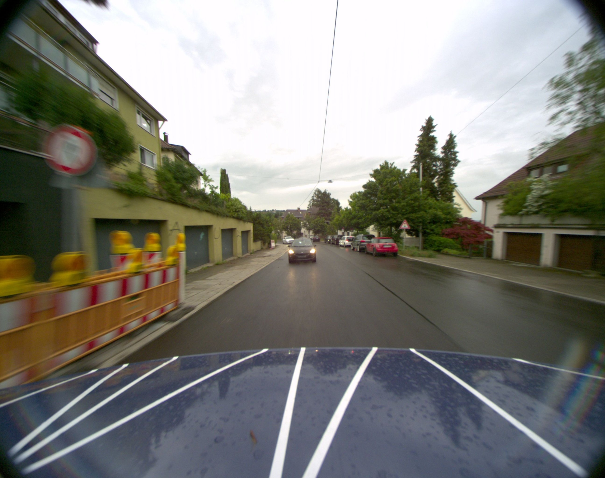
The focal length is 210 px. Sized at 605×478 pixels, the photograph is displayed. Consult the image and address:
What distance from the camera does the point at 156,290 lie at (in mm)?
3698

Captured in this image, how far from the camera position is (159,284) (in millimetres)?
3768

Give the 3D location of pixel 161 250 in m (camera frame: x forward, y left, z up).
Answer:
(8.06, 5.39, -0.33)

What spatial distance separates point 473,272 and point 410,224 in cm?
948

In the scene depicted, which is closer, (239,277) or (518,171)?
(239,277)

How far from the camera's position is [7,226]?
3685mm

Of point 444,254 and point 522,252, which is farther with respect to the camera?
point 444,254

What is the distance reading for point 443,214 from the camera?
19.3 meters

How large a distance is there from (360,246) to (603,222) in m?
13.2

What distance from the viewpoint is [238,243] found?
16.0m

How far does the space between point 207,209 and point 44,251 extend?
7276 mm

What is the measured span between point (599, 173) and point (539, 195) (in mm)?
5303

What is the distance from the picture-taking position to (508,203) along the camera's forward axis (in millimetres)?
14168

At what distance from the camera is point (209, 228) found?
11.8m

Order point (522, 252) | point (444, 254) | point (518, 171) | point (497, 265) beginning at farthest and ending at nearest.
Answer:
point (518, 171)
point (444, 254)
point (522, 252)
point (497, 265)

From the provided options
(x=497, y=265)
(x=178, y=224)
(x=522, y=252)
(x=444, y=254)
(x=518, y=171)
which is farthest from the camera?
(x=518, y=171)

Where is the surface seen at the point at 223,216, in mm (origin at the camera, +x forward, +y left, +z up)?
(12895, 4861, 1508)

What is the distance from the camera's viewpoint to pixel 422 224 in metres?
19.5

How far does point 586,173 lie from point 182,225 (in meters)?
15.7

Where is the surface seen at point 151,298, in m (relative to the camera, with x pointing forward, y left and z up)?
(3.62, 2.59, -0.98)

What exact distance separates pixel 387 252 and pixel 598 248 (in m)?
9.29

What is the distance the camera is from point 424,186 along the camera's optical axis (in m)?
22.0

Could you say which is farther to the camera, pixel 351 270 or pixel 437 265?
pixel 437 265
